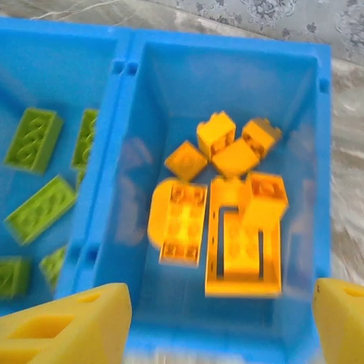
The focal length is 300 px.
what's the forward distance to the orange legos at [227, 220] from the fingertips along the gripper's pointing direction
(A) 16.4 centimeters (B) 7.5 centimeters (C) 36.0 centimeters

(A) 16.4 centimeters

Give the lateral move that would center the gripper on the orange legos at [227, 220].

right by 0.9 centimeters

